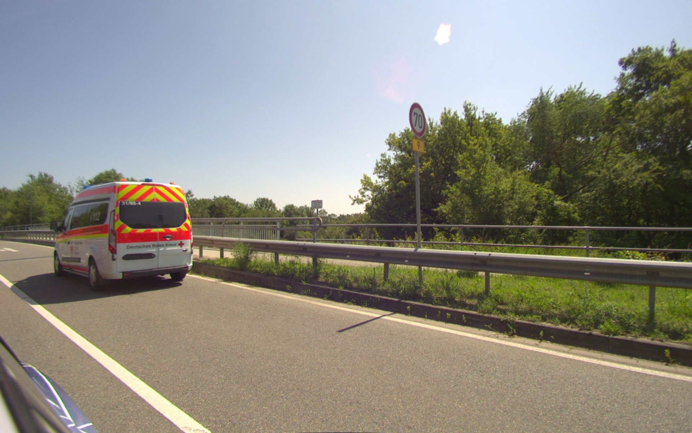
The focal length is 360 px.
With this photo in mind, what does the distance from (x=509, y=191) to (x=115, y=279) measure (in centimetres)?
1574

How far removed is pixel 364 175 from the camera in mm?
24902

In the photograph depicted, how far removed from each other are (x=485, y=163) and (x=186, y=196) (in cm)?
1435

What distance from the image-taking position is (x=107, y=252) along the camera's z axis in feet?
22.8

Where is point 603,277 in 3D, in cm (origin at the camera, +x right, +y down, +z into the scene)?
(337, 77, 461)

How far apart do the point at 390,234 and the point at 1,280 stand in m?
20.5

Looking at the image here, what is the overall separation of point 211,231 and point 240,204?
234 ft

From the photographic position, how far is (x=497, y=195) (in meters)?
18.2

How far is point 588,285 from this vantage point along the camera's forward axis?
242 inches

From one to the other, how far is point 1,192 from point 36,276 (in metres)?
94.1

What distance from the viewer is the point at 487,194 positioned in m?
16.2

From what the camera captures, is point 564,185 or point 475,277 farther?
point 564,185

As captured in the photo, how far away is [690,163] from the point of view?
579 inches

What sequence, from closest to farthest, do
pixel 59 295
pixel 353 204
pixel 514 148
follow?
pixel 59 295 → pixel 353 204 → pixel 514 148

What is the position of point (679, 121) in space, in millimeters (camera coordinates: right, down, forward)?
(15362, -4139, 16290)

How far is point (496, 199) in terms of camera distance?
54.7 feet

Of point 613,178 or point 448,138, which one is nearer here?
point 613,178

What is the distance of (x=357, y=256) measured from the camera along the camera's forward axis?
7093mm

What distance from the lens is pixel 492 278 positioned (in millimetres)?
7097

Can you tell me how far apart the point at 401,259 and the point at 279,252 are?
3.32 m

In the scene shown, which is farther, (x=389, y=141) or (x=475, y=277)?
(x=389, y=141)

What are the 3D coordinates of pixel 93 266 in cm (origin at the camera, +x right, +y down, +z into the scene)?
(-533, 108, 775)

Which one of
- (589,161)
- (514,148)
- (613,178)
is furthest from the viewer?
(514,148)
